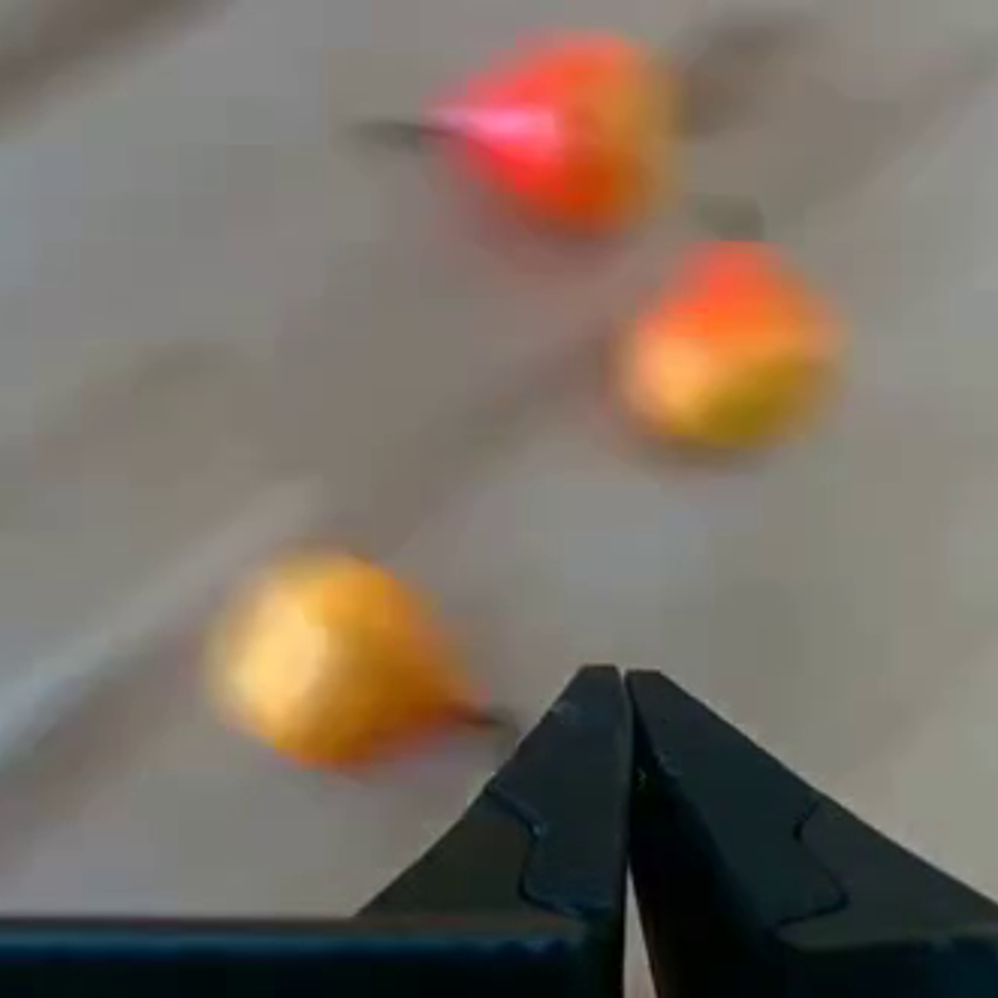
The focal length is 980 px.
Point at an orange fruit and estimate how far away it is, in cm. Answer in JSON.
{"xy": [734, 348], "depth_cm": 15.3}
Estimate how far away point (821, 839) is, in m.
0.067
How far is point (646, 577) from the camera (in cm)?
17.2
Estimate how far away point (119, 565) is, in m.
0.158
